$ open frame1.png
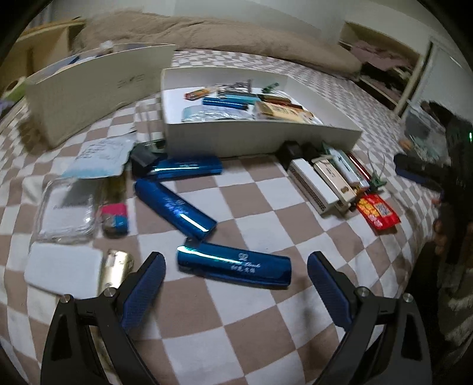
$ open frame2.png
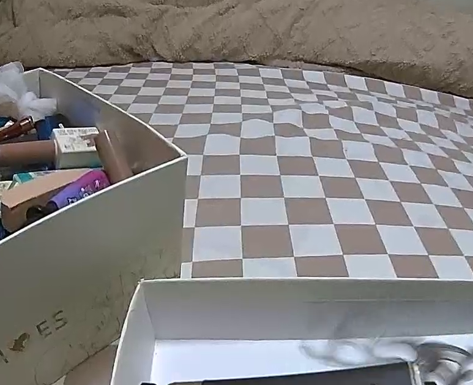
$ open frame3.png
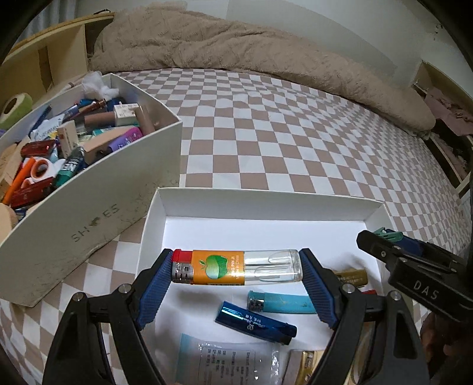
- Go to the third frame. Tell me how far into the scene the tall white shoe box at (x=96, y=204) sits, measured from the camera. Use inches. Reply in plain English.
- The tall white shoe box at (x=96, y=204) is at a depth of 5.3 inches.
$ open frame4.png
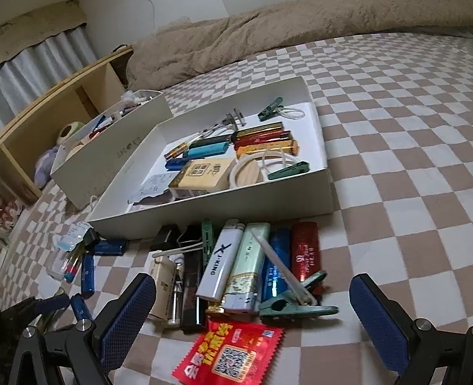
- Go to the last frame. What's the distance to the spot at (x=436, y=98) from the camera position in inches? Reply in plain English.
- From where the picture was taken, the spot at (x=436, y=98) is about 9.7 inches away.
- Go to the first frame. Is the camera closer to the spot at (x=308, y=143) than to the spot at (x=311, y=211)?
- no
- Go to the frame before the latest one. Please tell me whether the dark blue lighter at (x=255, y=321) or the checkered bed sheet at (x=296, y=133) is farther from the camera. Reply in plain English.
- Ranking the dark blue lighter at (x=255, y=321) and the checkered bed sheet at (x=296, y=133) by depth, the farther comes out as the checkered bed sheet.
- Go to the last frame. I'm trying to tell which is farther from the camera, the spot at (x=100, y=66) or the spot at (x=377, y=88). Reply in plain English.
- From the camera's viewpoint, the farther of the spot at (x=100, y=66) and the spot at (x=377, y=88) is the spot at (x=100, y=66).
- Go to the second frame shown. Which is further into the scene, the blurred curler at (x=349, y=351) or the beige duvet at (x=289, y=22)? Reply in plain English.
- Out of the blurred curler at (x=349, y=351) and the beige duvet at (x=289, y=22), the one further from the camera is the beige duvet.
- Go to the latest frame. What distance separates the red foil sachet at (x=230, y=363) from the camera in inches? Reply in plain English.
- Along the camera's viewing axis, the red foil sachet at (x=230, y=363) is 4.6 inches out.
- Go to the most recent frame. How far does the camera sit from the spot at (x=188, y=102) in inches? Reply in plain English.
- From where the picture was taken, the spot at (x=188, y=102) is about 26.0 inches away.
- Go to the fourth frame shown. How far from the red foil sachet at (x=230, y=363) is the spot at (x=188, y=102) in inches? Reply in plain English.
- The distance of the spot at (x=188, y=102) from the red foil sachet at (x=230, y=363) is about 26.8 inches.
